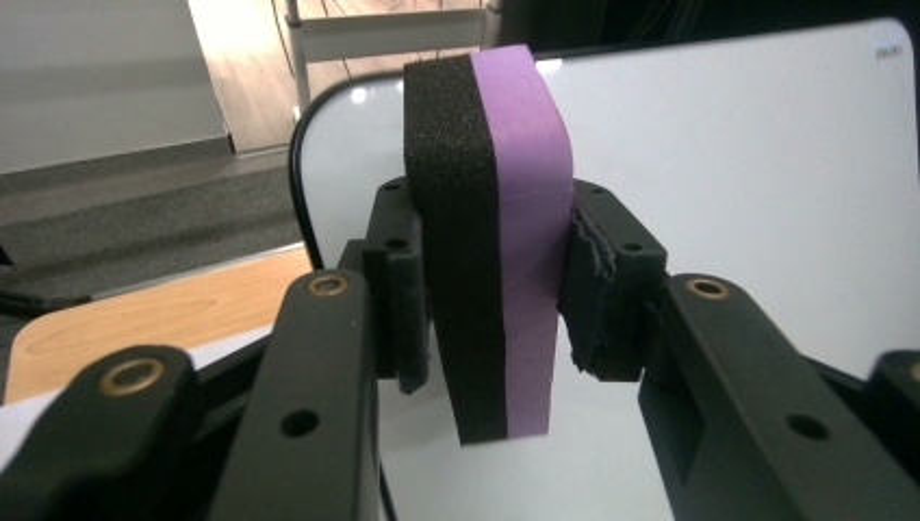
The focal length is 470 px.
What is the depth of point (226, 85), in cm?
154.8
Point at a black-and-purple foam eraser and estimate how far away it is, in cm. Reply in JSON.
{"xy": [487, 135], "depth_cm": 9.4}
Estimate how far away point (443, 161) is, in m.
0.093
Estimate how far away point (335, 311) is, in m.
0.071
